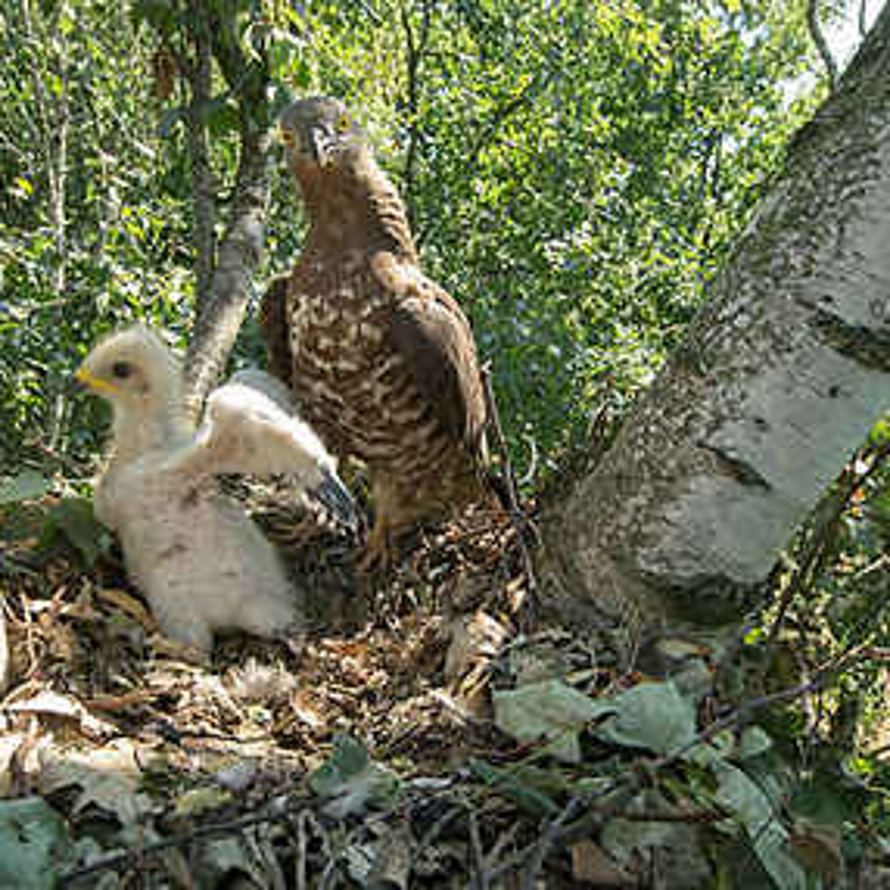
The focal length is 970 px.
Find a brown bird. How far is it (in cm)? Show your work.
Position in the image: (371, 334)
Edge pixels: (309, 98), (427, 515)
Size in pixels = √((427 - 309)² + (515 - 98)²) = 433 px
True size ≈ 49.3 cm
Distance from the camera = focal length · true size / size in pixels = 970 · 49.3 / 433 = 110.4 cm
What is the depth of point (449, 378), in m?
1.05
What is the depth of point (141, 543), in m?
0.89
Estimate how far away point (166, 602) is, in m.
0.87
